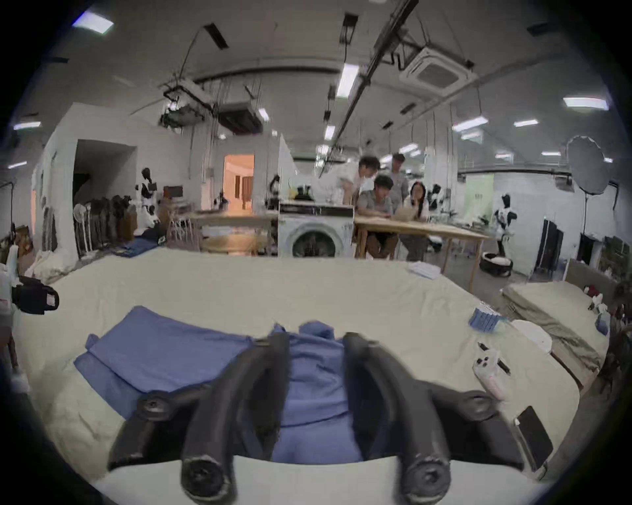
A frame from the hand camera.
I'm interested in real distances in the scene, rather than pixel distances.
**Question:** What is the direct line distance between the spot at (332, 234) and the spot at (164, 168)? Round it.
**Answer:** 5.6 metres

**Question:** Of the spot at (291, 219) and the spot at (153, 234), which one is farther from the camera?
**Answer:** the spot at (153, 234)

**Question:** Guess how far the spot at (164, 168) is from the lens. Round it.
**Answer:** 3.9 metres

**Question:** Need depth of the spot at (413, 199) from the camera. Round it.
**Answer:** 2.1 metres

